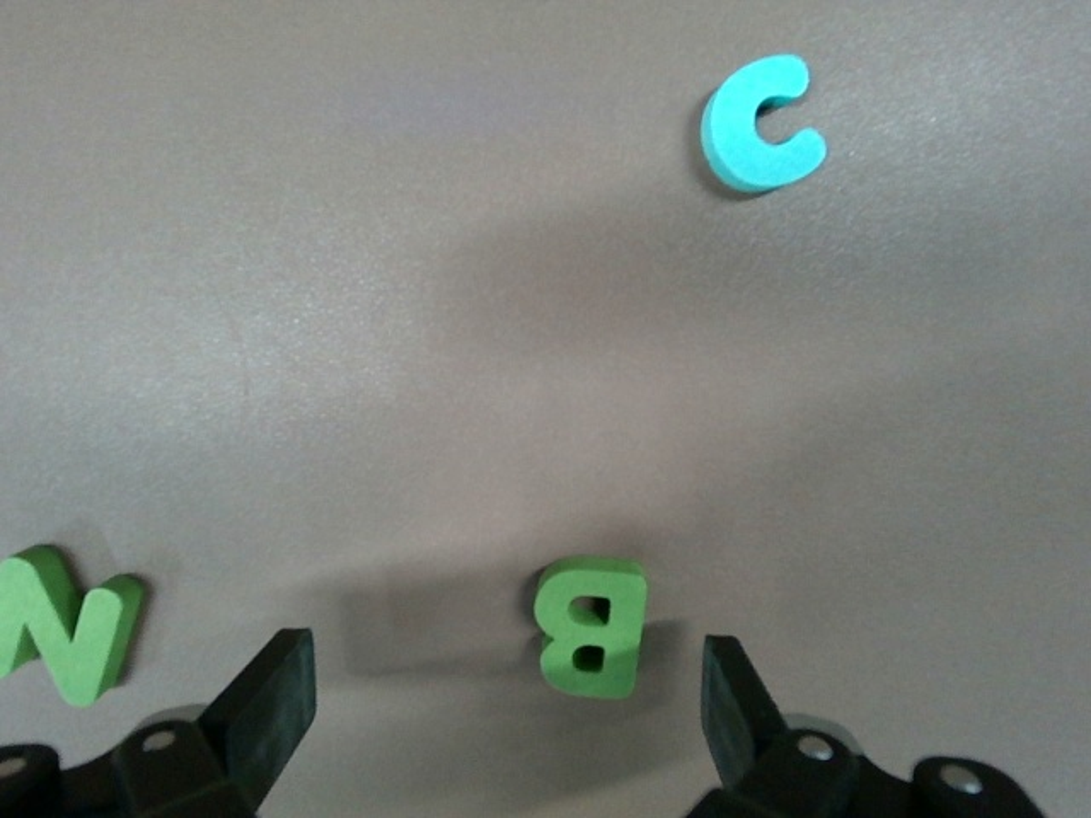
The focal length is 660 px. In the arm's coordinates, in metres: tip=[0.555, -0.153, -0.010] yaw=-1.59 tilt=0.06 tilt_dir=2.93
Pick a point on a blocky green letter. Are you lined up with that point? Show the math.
Blocky green letter: at (592, 597)
Spot straight below the gripper: (509, 666)
Offset right in the picture ≈ 0.022 m
Offset up in the picture ≈ 0.020 m
Picture right, in the arm's axes = (cos(yaw), sin(yaw)) = (cos(-1.59), sin(-1.59)) = (-0.019, -1.000)
Picture up, in the arm's axes = (-sin(yaw), cos(yaw)) = (1.000, -0.019)
Move = offset right × picture right + offset up × picture up = 0.022 × (-0.019, -1.000) + 0.020 × (1.000, -0.019) = (0.020, -0.022) m
New position = tip + move = (0.555, -0.153) + (0.020, -0.022) = (0.575, -0.175) m
Distance to move = √(0.020² + (-0.022)²) = 0.030 m
Lined up (within 0.02 m)? 0.030 ≥ 0.02, so no
